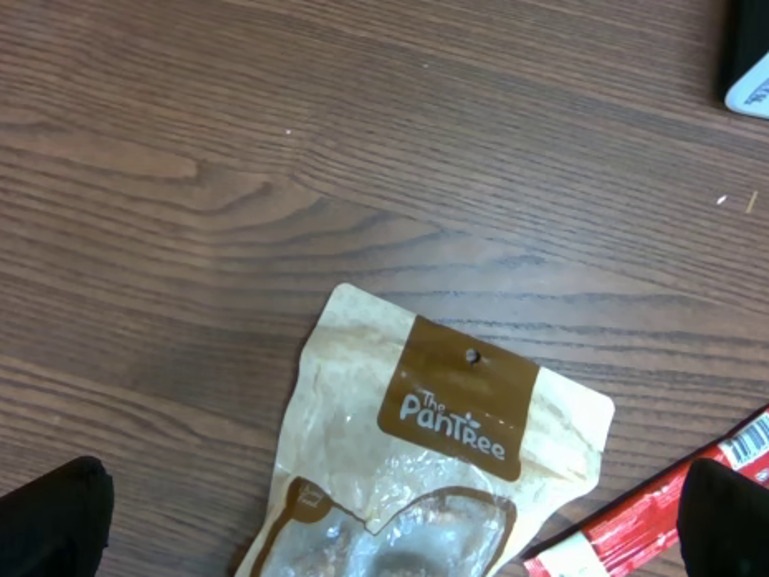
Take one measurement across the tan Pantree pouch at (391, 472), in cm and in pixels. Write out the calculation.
True span ≈ 13.6 cm
Endpoints: (279, 437), (544, 520)
Apparent span = √((544 - 279)² + (520 - 437)²) = 278 px
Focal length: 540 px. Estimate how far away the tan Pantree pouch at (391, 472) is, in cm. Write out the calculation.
Distance from the camera = focal length · true span / apparent span = 540 · 13.6 / 278 = 26.4 cm
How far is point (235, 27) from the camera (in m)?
0.290
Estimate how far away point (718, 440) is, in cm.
28.0
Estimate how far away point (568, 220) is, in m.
0.288
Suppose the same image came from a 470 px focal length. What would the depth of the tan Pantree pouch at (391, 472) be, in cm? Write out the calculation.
Distance from the camera = focal length · true span / apparent span = 470 · 13.6 / 278 = 23.0 cm
